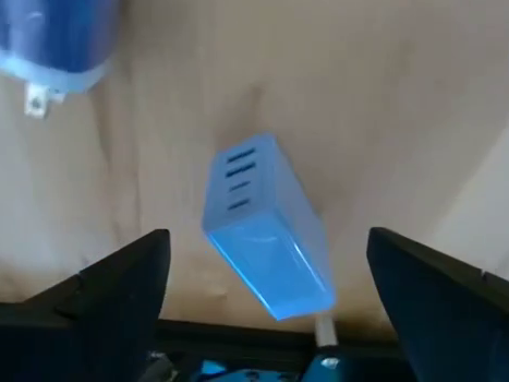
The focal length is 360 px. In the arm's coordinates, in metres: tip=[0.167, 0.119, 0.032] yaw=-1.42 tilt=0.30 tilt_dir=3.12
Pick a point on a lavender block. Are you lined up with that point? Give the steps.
Lavender block: at (269, 246)
Where the gripper would land: (274, 243)
Gap right in the picture ≈ -0.001 m
Gap up in the picture ≈ 0.000 m
Picture right, in the arm's axes = (cos(yaw), sin(yaw)) = (cos(-1.42), sin(-1.42)) = (0.150, -0.989)
Picture up, in the arm's axes = (-sin(yaw), cos(yaw)) = (0.989, 0.150)
Move = gap right × picture right + gap up × picture up = -0.001 × (0.150, -0.989) + 0.000 × (0.989, 0.150) = (0.000, 0.001) m
Target = tip + move = (0.167, 0.119) + (0.000, 0.001) = (0.167, 0.120) m
Length of the move = √(0.000² + 0.001²) = 0.001 m
Lined up (within 0.02 m)? 0.001 < 0.02, so yes
